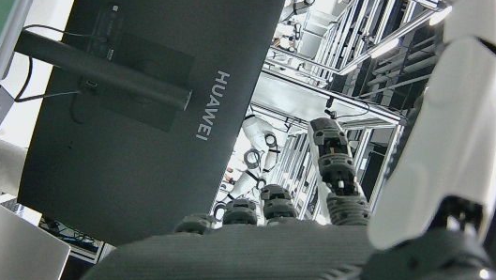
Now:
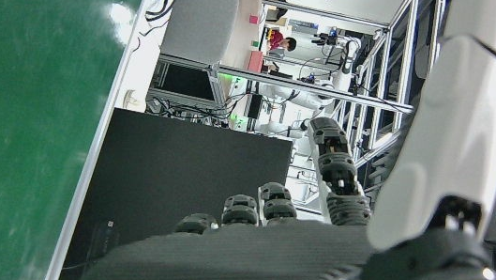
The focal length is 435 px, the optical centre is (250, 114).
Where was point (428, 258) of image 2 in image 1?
on the gripper
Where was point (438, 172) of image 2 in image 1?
moved
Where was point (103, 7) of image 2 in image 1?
out of view
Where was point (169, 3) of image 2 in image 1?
out of view
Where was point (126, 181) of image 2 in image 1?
out of view
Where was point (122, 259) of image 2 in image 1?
on the gripper
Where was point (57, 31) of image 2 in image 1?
out of view
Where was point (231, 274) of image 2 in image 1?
on the gripper
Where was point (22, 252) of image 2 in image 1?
out of view
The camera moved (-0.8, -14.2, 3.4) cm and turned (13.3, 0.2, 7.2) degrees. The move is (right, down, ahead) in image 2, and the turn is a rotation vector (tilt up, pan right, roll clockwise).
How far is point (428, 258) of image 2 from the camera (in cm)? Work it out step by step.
In image 1: it moves with the camera, so can't triangulate
Estimated depth ~ 7.5 cm
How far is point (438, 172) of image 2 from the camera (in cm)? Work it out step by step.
In image 1: it moved, so can't triangulate
Estimated depth ~ 8.2 cm
